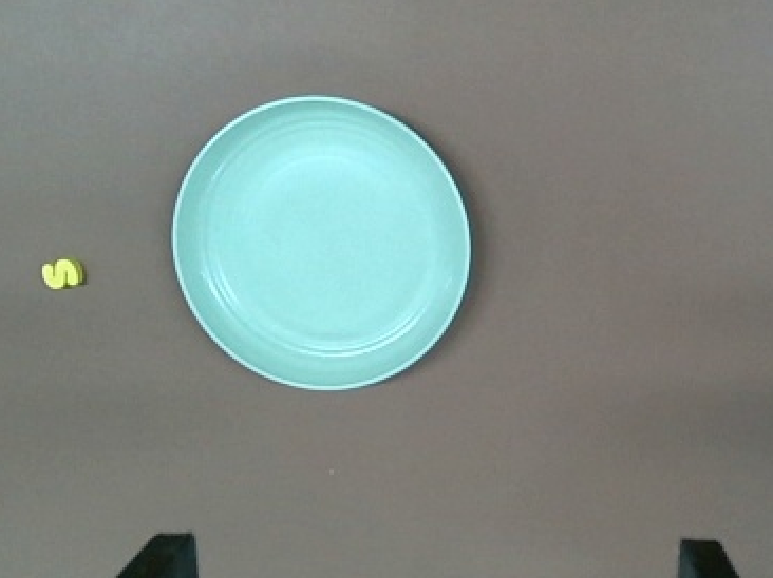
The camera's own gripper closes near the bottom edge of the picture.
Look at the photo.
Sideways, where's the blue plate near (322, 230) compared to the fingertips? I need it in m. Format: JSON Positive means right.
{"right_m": -0.108}

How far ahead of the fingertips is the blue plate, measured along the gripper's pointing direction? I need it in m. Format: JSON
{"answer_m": 0.407}

